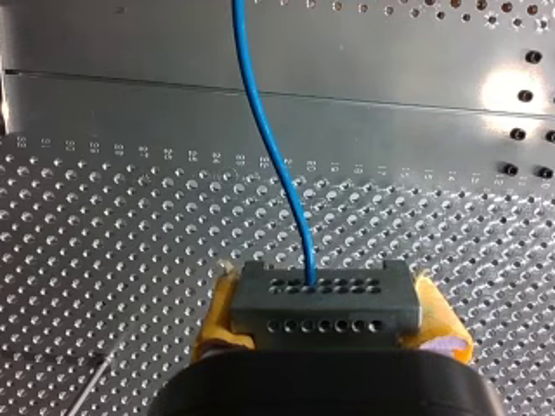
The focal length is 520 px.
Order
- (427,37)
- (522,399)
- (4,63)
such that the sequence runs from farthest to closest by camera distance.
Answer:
(522,399), (4,63), (427,37)

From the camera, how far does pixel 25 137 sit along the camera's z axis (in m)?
0.448

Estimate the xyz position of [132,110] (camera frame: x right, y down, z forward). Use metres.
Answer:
(-0.116, -0.079, 0.436)

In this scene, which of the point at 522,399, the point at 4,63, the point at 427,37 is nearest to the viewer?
the point at 427,37

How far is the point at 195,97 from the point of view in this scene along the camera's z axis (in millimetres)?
429

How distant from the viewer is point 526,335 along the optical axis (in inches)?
18.56

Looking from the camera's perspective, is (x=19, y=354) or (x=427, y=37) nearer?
(x=427, y=37)

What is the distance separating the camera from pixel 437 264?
1.499ft

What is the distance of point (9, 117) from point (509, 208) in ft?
1.382

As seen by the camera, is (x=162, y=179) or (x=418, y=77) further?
(x=162, y=179)

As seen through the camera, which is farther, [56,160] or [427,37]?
[56,160]

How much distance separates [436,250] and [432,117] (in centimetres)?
11.8

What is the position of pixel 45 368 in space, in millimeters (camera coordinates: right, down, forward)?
(-219, 152, 511)

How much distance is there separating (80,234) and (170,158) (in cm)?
10.7

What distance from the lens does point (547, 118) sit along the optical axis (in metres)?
0.416

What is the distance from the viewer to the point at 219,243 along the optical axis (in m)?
0.464

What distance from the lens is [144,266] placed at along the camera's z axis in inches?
18.79

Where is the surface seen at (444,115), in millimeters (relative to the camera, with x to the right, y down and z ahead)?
(136, -76, 420)

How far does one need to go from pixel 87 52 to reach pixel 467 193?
32.8 cm

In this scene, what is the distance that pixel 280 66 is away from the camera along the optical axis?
41.8cm

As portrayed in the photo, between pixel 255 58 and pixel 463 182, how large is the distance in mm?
201

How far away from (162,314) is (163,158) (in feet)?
0.479

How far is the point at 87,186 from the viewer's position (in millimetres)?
457
